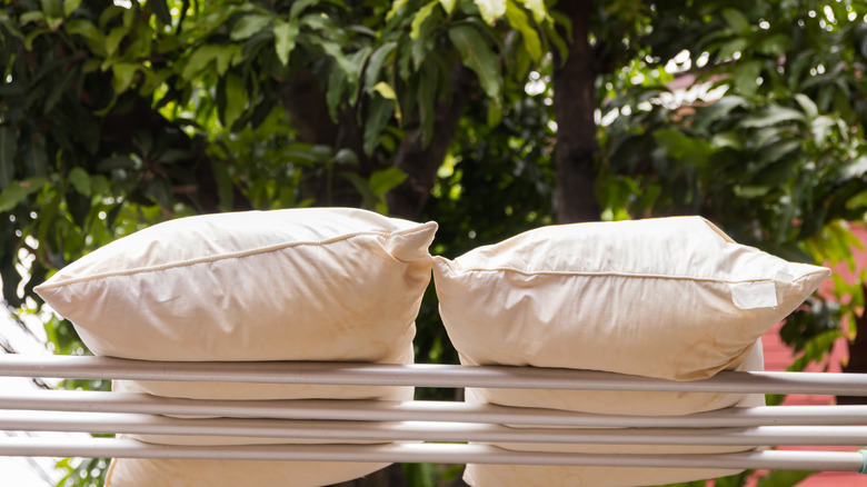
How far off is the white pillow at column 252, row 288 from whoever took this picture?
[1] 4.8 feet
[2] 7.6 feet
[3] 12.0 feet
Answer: [1]
